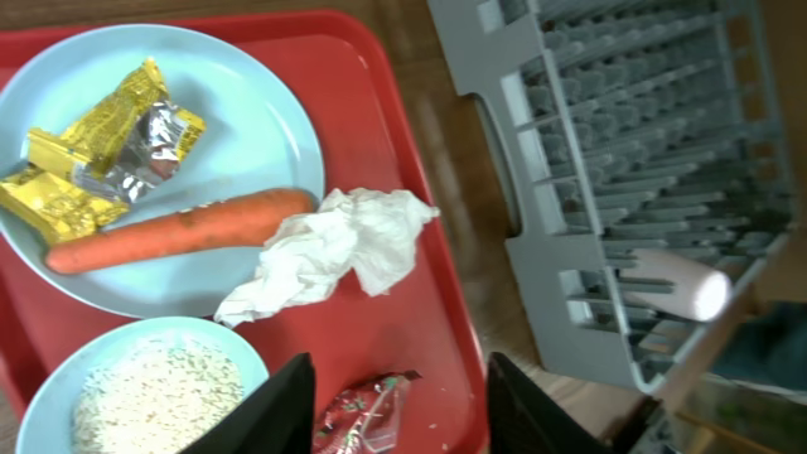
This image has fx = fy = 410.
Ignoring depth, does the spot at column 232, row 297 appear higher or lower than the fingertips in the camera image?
higher
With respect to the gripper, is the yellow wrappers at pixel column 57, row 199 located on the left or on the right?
left
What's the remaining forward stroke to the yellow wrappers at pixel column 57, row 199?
roughly 13.8 cm
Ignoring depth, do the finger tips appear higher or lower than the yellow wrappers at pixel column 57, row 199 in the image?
lower
